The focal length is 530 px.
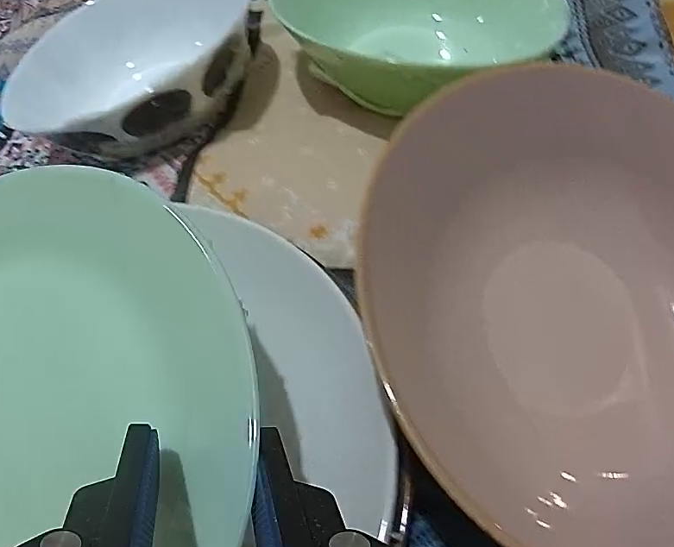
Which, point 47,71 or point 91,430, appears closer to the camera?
point 91,430

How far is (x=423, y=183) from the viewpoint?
0.478 feet

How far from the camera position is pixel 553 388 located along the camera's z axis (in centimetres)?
15.1

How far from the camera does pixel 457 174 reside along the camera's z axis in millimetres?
155

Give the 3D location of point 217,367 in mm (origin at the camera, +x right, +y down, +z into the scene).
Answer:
(-25, 20, 110)

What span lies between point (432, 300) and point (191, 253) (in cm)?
6.6

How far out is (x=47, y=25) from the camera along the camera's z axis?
472 mm

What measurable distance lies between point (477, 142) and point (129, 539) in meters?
0.14

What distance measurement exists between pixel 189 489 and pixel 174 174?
14.4cm

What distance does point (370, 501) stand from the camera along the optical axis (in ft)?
0.38

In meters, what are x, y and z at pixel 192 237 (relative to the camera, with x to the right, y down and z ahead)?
(-0.034, -0.009, 0.122)

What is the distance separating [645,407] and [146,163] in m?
0.21

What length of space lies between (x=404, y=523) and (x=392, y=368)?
40 mm

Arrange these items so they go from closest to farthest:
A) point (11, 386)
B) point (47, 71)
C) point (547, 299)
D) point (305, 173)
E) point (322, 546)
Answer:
point (322, 546), point (11, 386), point (547, 299), point (305, 173), point (47, 71)

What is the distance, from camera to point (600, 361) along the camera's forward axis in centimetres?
15.5

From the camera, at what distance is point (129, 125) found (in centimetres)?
20.3

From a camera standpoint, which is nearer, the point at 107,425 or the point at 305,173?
the point at 107,425

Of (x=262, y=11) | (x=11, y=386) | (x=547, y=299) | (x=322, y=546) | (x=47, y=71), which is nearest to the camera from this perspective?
(x=322, y=546)

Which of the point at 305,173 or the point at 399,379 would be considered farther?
the point at 305,173

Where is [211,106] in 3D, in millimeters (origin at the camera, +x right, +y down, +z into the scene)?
(-54, -76, 228)

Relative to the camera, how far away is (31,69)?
0.24 metres

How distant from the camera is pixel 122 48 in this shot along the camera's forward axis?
273 mm

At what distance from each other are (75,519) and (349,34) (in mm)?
259
